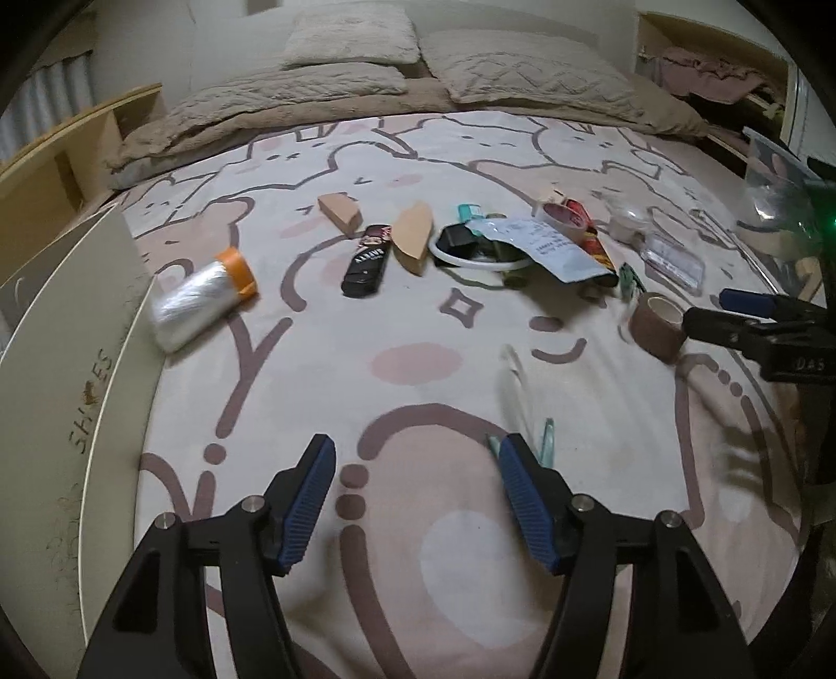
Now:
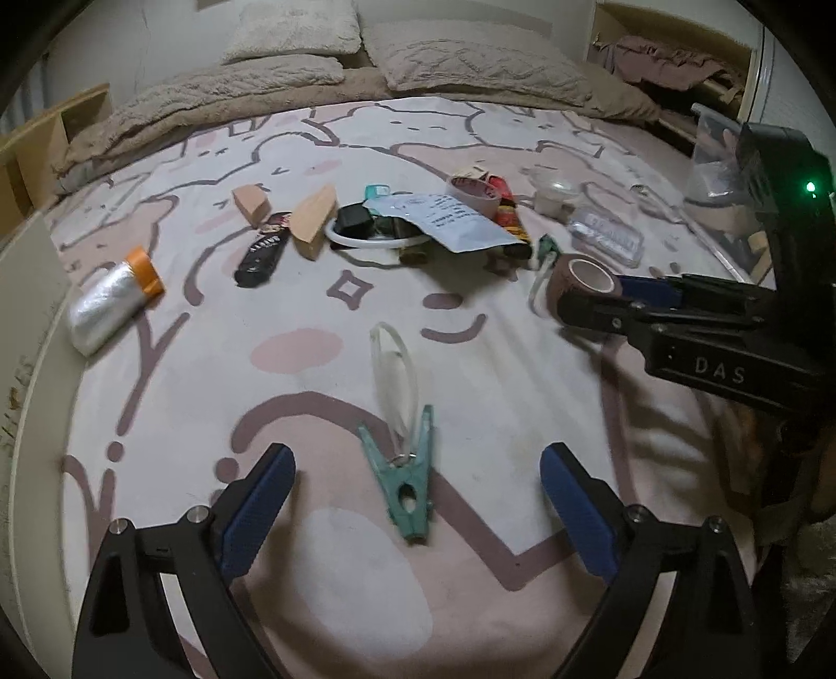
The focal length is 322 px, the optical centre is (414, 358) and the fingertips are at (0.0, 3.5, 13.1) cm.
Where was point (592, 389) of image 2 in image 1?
[669, 409]
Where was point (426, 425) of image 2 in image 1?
[550, 437]
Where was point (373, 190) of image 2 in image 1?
[467, 210]
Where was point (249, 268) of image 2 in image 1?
[358, 279]
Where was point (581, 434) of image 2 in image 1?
[659, 446]
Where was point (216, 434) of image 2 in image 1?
[342, 441]
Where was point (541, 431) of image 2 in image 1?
[631, 444]
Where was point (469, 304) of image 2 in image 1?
[569, 328]
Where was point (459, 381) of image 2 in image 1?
[566, 398]
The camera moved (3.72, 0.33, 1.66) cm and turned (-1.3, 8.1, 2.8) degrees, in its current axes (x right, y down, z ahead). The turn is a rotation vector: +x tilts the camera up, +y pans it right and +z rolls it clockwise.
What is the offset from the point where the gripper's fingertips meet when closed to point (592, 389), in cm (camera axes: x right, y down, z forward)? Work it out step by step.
In image 1: (669, 409)
Lens distortion: too large to triangulate
Estimated depth ≈ 14.6 cm
Right of the camera ≈ 9.1 cm
Down from the camera ≈ 1.6 cm
Offset = (right, down, depth) - fingertips = (9.1, 1.6, 14.6) - (0.0, 3.5, 13.1) = (9.1, -1.9, 1.5) cm
If I closed now, would that point be between the fingertips? no
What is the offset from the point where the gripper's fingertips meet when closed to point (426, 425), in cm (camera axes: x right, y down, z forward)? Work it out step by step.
In image 1: (550, 437)
Lens distortion: too large to triangulate
Estimated depth ≈ 13.0 cm
Right of the camera = (x - centre x) · depth / focal length = (426 - 414) · 13.0 / 322 = 0.5 cm
Down from the camera = (y - centre y) · depth / focal length = (425 - 358) · 13.0 / 322 = 2.7 cm
Offset = (right, down, depth) - fingertips = (0.5, 2.7, 13.0) - (0.0, 3.5, 13.1) = (0.5, -0.8, -0.1) cm
If I closed now, would that point be between the fingertips? yes
